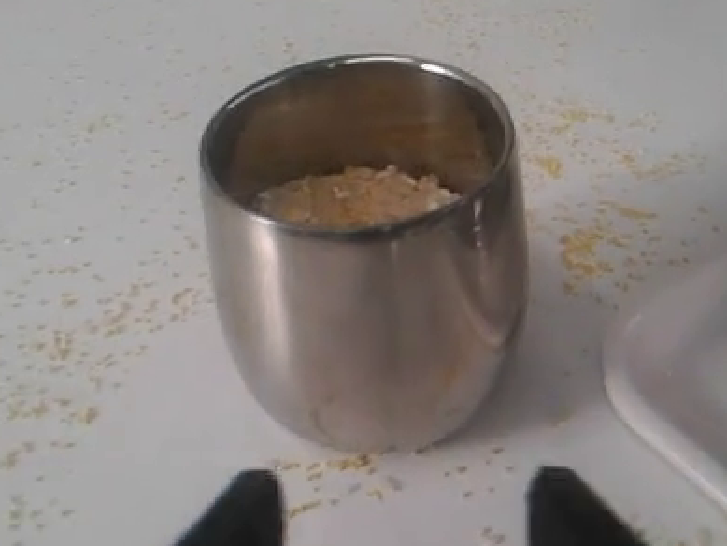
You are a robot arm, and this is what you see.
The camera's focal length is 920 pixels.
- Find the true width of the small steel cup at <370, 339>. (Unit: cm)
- 6.9 centimeters
